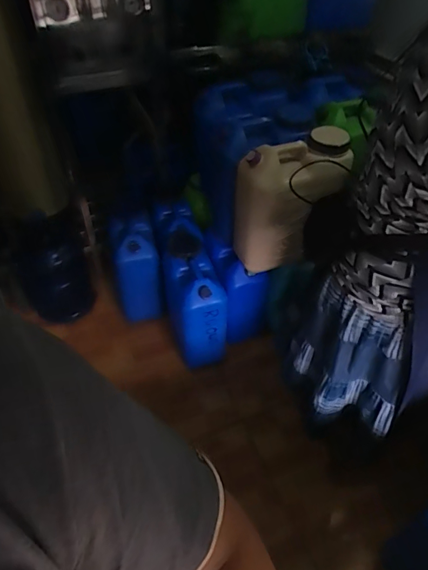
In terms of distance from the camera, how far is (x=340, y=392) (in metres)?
1.095

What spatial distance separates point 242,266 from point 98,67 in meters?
0.885

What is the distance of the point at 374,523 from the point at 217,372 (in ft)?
2.390

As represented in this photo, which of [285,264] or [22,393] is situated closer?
[22,393]

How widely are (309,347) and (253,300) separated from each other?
1.412 ft

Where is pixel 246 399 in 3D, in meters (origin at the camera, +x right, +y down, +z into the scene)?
(0.121, 0.424, 1.571)

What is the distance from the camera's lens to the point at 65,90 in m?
1.657

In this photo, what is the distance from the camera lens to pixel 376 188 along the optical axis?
0.783 meters

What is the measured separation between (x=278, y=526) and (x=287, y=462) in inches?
7.52

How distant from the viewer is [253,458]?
1.438m

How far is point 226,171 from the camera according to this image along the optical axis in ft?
5.843

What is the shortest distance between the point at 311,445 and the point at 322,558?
12.65 inches

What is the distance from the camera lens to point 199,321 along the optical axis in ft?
5.025

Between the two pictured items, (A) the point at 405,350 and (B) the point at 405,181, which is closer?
(B) the point at 405,181

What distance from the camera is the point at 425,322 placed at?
881 millimetres

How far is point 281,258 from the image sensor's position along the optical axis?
1.458 metres

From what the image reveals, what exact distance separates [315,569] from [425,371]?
0.731m

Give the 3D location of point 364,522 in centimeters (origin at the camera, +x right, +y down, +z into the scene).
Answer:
(46.5, 73.4, 131.5)

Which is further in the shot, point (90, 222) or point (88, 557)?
point (90, 222)

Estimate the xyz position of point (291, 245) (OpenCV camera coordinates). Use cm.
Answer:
(25.9, -13.1, 141.9)

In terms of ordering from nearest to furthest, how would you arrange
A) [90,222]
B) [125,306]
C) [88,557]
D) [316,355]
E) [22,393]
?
[22,393]
[88,557]
[316,355]
[125,306]
[90,222]

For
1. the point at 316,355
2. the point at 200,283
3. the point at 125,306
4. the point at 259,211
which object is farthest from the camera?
the point at 125,306

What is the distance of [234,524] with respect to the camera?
0.318 metres
